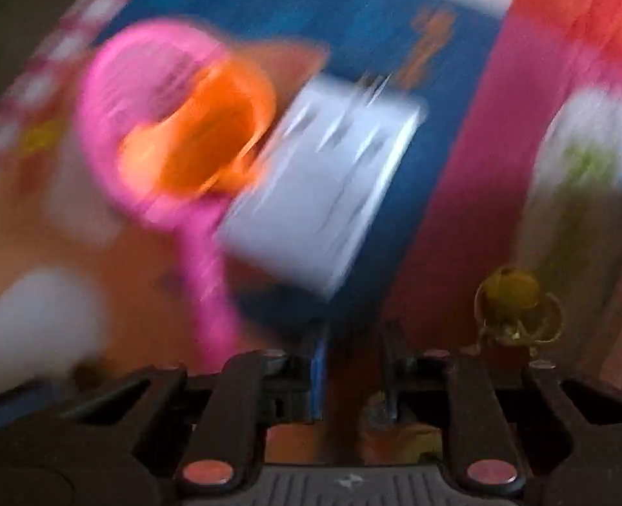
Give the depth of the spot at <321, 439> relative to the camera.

Approx. 16.4cm

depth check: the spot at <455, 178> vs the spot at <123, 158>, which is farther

The spot at <455, 178>

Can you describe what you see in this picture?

A blurry view past two dark gripper jaws shows a pink plastic item with a handle, an orange object, a pale flat rectangular item and a small gold-coloured object on a colourful surface with blue, pink and orange areas.

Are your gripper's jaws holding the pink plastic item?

No, they aren't holding it.

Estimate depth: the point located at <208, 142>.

Approx. 17.3cm

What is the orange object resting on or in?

The orange object is in the round part of the pink plastic item with a handle.

